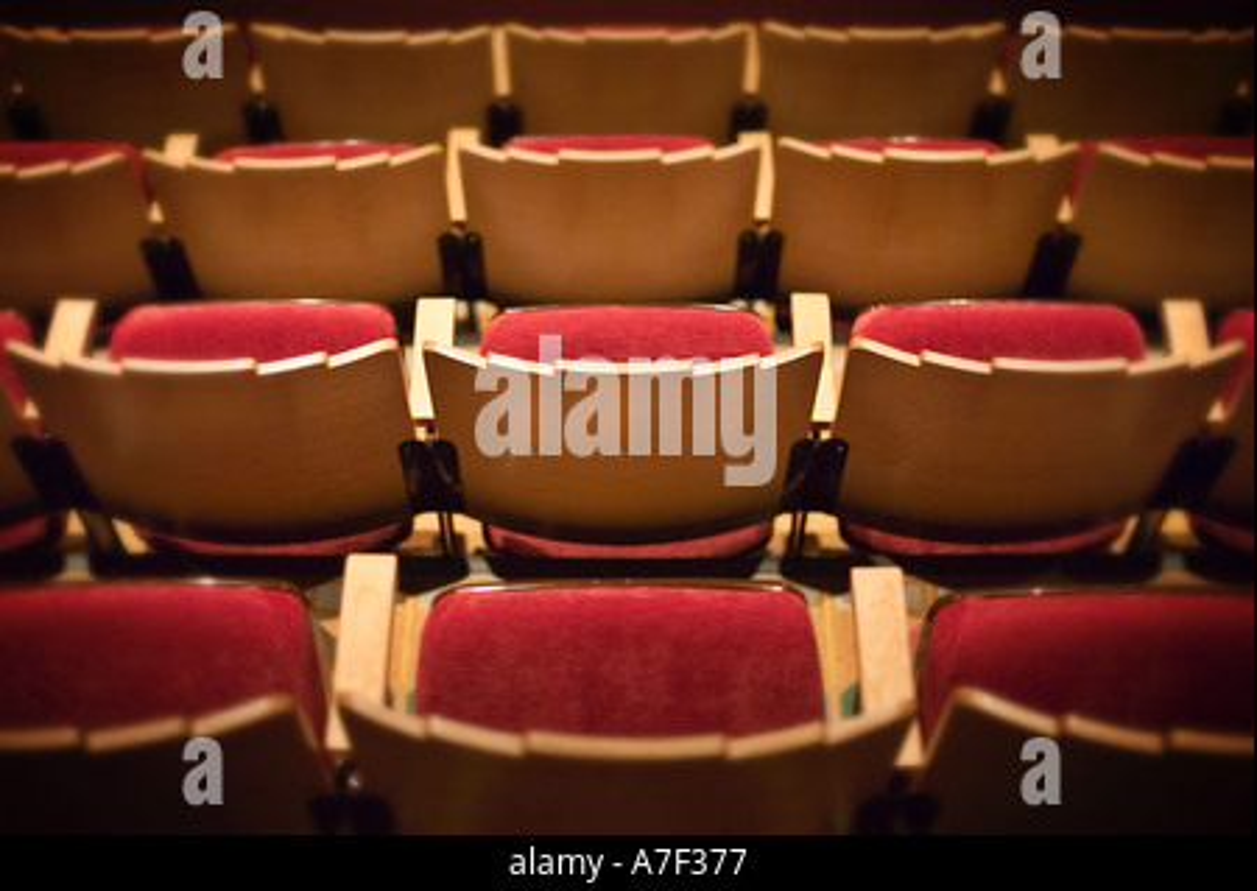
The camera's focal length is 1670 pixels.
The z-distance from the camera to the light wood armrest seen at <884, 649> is 1.74 m.
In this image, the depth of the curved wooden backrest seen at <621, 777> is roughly 1.51 m.
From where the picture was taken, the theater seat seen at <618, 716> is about 1.71 m away.
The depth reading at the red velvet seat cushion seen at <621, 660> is 1.74 m.
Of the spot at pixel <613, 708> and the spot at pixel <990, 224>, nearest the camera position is the spot at pixel <613, 708>.
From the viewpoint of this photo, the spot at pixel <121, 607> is 1.77 m away.
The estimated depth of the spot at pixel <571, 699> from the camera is 1.72 m.
